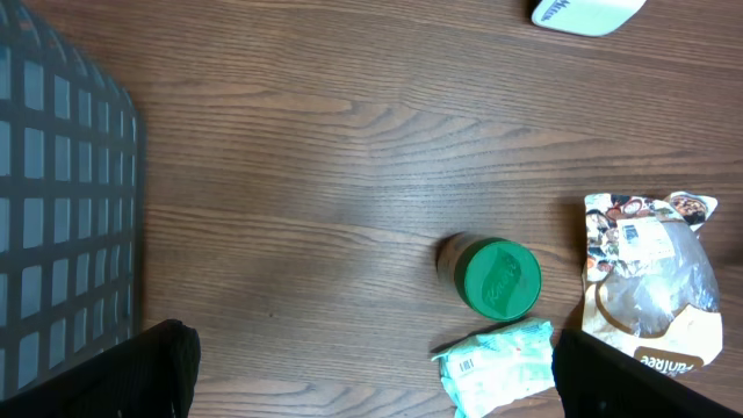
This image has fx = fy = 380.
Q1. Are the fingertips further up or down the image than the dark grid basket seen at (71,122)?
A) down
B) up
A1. A

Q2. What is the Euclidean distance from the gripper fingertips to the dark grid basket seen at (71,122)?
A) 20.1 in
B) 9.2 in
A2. B

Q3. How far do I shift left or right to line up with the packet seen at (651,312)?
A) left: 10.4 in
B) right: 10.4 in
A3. B

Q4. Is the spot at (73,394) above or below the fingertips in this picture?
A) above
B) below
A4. B

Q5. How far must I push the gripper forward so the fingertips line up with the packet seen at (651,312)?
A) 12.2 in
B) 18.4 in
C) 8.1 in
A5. C

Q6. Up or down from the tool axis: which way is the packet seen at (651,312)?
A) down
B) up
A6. A

